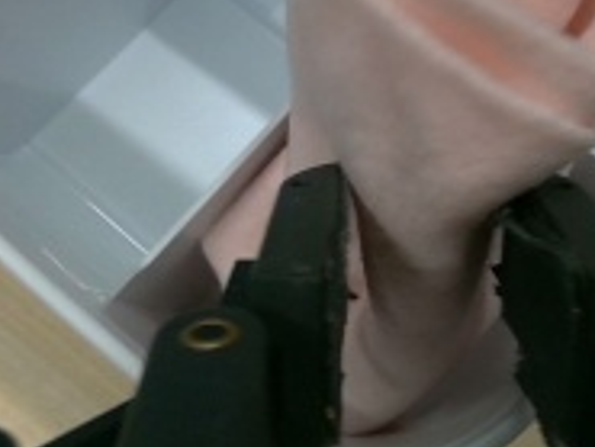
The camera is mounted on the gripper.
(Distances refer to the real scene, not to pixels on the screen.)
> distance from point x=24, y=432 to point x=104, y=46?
9.6 centimetres
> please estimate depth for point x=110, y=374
17.5 centimetres
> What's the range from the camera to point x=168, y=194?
18.3 centimetres
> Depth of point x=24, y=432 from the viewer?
17.2 centimetres
